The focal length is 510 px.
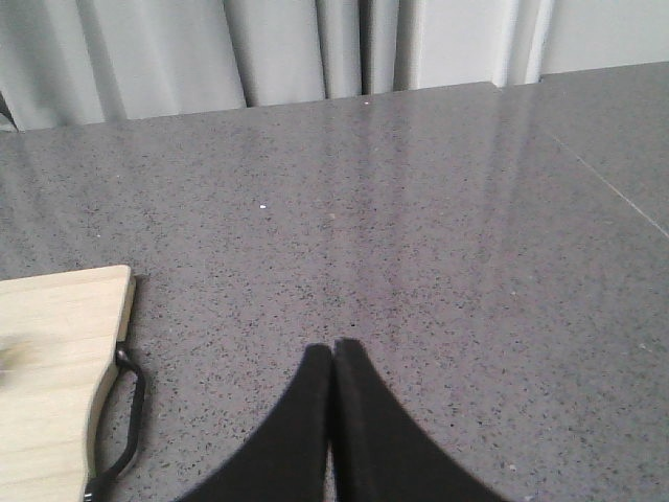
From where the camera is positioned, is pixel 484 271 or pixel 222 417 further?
pixel 484 271

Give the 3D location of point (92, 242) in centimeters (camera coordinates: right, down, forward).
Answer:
(-22.4, 0.2, 46.8)

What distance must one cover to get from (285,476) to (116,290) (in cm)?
36.2

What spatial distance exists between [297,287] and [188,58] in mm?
388

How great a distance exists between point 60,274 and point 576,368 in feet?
1.273

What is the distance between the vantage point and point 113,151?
1.988 ft

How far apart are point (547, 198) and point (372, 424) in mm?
471

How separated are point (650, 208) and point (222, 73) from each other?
1.688ft

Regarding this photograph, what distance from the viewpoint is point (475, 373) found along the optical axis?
342mm

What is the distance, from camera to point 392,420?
0.082 m

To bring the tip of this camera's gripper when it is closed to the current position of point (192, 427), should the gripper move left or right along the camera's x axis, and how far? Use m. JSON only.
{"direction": "left", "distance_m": 0.091}

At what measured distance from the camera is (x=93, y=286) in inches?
15.54

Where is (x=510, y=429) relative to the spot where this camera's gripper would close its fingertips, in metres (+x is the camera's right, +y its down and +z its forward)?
(0.103, 0.082, 0.193)

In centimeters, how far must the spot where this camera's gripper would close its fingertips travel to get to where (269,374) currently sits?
24.1

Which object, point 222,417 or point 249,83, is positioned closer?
point 222,417

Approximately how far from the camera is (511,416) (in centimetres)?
31.7

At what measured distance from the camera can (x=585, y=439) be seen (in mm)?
304

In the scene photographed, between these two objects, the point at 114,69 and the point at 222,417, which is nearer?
the point at 222,417

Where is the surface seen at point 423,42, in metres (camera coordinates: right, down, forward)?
(0.115, -0.266, 0.692)

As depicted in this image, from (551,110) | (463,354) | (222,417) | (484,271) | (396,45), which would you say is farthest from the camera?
(396,45)

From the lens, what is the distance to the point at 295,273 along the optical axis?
425mm

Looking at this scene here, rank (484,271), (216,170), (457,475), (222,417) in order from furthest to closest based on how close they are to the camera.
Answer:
(216,170) → (484,271) → (222,417) → (457,475)

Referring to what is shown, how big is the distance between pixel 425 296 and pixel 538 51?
482 mm

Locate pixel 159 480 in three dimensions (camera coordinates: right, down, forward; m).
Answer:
(-0.101, 0.136, 0.291)

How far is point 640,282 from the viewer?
0.406 meters

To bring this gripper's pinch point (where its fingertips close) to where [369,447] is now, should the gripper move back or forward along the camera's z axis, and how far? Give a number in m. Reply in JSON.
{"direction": "back", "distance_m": 0.043}

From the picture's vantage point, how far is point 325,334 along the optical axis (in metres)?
0.373
